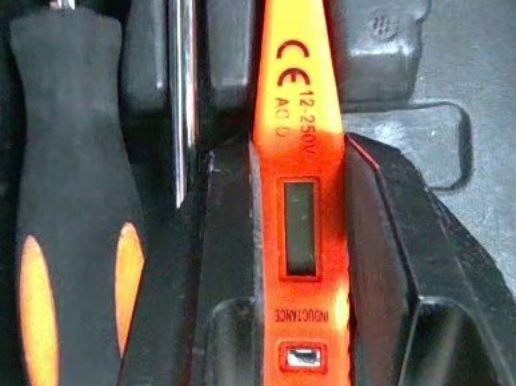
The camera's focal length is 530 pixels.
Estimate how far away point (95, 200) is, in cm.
9.1
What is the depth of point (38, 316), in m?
0.090
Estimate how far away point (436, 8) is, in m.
0.113
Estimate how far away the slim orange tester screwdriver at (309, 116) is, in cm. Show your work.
Physical size ≈ 1.5 cm
Edge pixels: (255, 118), (339, 115)
Size in pixels = sqrt((339 - 255)^2 + (118 - 115)^2) = 84 px
Depth = focal length * physical size / size in pixels = 530 * 1.5 / 84 = 9.5 cm
